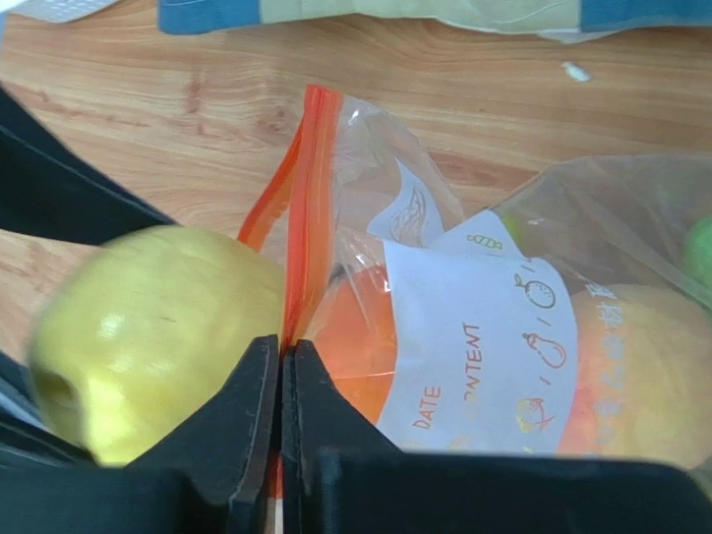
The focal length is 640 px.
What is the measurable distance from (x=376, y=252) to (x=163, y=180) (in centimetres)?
37.9

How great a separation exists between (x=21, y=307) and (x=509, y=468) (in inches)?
25.59

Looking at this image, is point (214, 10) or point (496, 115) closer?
point (496, 115)

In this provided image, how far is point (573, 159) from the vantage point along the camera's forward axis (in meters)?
0.352

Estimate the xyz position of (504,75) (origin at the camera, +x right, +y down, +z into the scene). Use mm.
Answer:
(84, -110, 377)

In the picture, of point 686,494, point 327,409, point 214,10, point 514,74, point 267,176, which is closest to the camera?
point 686,494

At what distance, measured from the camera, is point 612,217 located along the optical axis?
13.30 inches

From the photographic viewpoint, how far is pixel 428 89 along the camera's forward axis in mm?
399

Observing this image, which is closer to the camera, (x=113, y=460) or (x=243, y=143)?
(x=113, y=460)

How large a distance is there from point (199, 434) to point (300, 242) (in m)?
0.070

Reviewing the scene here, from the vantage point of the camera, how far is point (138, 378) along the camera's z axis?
0.151 metres

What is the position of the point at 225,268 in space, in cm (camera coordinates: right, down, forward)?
(-3.6, 0.1, 16.9)

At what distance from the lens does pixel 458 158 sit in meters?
0.385

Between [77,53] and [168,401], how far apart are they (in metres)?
0.539

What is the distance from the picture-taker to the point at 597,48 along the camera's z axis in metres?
0.353

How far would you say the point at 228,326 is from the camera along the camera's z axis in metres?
0.161

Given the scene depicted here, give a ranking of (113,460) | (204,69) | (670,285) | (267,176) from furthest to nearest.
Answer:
(204,69), (267,176), (670,285), (113,460)

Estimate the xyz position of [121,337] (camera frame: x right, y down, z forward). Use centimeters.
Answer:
(-5.9, 1.8, 15.3)

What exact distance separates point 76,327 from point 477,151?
277mm

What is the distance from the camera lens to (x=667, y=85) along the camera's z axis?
0.336m

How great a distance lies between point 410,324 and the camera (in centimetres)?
17.0

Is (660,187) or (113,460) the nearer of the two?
(113,460)

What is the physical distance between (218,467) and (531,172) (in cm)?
31.9
